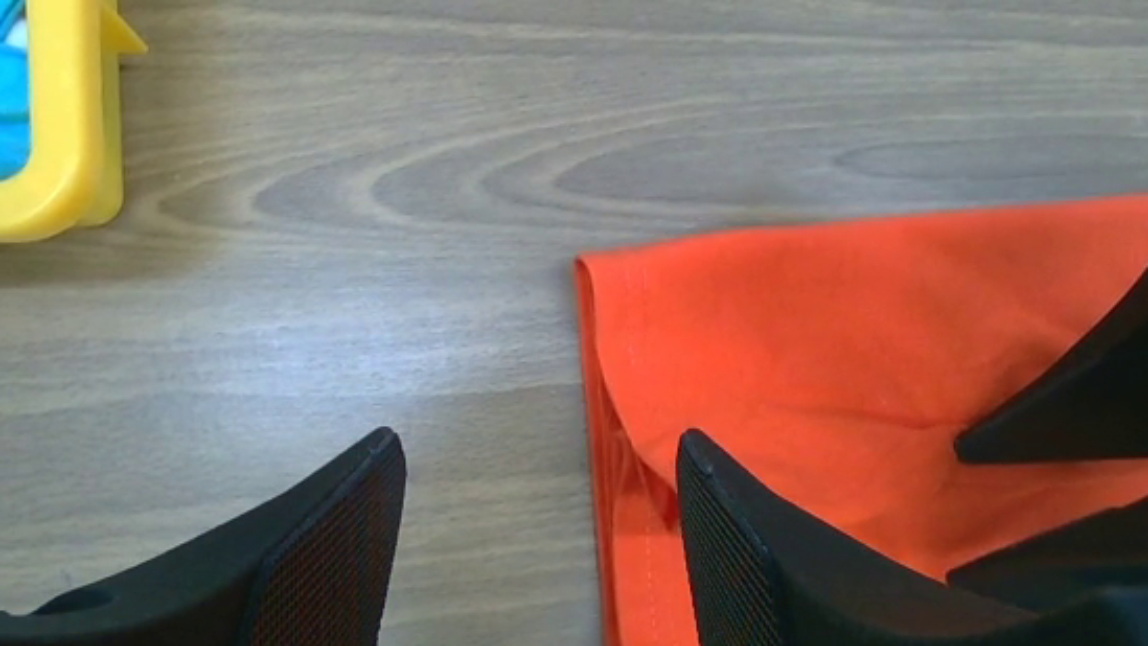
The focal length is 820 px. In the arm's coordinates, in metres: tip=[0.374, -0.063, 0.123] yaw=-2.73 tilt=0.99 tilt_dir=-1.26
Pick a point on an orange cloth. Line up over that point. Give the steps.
Orange cloth: pixel (831, 350)
Going straight down, the gripper lands at: (501, 441)
Gap right in the image: about 0.105 m
Gap up in the image: about 0.028 m
Image right, in the arm's axes = (cos(yaw), sin(yaw)) = (cos(-2.73), sin(-2.73)) = (-0.916, -0.400)
Image up, in the arm's axes = (-sin(yaw), cos(yaw)) = (0.400, -0.916)
Move = gap right * image right + gap up * image up = 0.105 * (-0.916, -0.400) + 0.028 * (0.400, -0.916) = (-0.085, -0.068) m
Target = tip + move = (0.374, -0.063) + (-0.085, -0.068) = (0.289, -0.131) m
Length of the move = sqrt((-0.085)^2 + (-0.068)^2) = 0.109 m
Lined up before moving (within 0.02 m)? 0.109 >= 0.02, so no
